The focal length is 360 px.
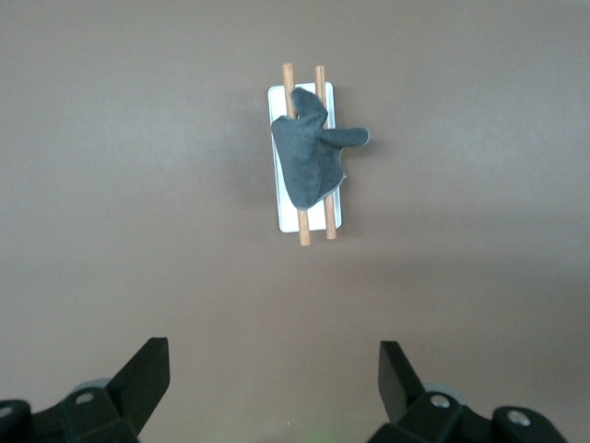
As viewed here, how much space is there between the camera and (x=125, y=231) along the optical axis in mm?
624

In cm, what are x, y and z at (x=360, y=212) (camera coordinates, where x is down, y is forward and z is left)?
(-2.2, 62.0, -10.9)

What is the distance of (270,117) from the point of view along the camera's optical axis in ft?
1.933

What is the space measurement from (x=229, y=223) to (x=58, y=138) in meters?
0.320

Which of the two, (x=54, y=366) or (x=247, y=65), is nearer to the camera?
(x=247, y=65)

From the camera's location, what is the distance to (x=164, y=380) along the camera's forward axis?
0.151 m

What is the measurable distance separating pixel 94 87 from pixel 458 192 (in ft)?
2.098

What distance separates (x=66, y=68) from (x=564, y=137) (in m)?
0.840

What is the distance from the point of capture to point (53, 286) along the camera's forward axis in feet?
2.091

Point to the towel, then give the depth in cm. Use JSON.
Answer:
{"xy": [312, 157], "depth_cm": 43.1}

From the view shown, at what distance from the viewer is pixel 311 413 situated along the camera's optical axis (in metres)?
0.677

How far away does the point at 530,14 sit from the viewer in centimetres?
57.3

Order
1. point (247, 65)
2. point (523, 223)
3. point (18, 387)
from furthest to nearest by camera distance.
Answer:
point (18, 387), point (523, 223), point (247, 65)

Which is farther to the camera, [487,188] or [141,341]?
[141,341]

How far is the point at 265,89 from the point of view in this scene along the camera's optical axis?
0.589 m

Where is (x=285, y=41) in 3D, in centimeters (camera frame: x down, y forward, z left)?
(-29.8, 57.8, 2.1)

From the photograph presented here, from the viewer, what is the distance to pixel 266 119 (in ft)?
1.958

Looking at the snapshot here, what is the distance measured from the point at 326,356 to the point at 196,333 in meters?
0.243

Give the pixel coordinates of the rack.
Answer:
(309, 222)
